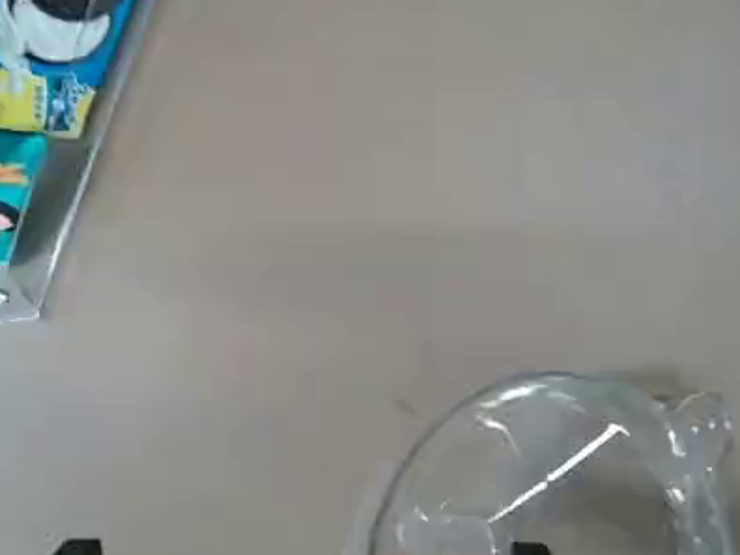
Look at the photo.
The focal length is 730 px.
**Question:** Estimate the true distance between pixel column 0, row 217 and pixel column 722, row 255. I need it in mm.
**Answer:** 358 mm

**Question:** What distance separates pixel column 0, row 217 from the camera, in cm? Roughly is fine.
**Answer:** 40 cm

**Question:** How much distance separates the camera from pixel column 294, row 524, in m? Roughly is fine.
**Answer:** 0.32 m

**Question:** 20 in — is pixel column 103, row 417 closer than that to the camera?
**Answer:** yes

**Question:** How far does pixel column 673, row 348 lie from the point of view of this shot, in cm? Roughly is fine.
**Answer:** 22 cm

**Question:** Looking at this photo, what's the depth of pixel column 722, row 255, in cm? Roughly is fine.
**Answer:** 21 cm

